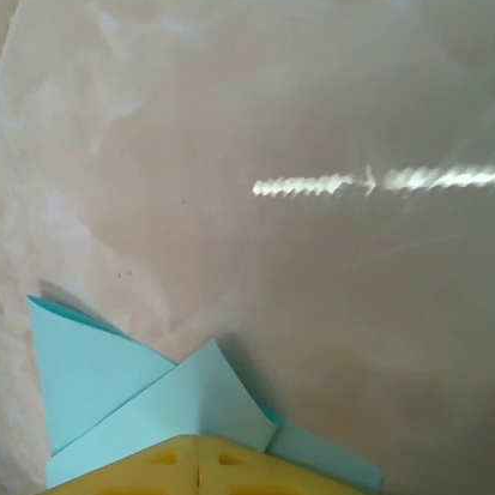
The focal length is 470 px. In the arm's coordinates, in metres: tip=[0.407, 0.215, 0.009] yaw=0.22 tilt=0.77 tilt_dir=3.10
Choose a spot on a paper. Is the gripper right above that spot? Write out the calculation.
Paper: at (121, 375)
Going straight down, the gripper lands at: (208, 452)
Error right in the image ≈ -0.026 m
Error up in the image ≈ 0.009 m
Image right, in the arm's axes = (cos(yaw), sin(yaw)) = (cos(0.22), sin(0.22)) = (0.976, 0.218)
Image up, in the arm's axes = (-sin(yaw), cos(yaw)) = (-0.218, 0.976)
Move = error right · image right + error up · image up = -0.026 · (0.976, 0.218) + 0.009 · (-0.218, 0.976) = (-0.027, 0.003) m
Goal = tip + move = (0.407, 0.215) + (-0.027, 0.003) = (0.380, 0.218) m
Length of the move = √((-0.027)² + 0.003²) = 0.027 m
Lined up (within 0.02 m)? 0.027 ≥ 0.02, so no
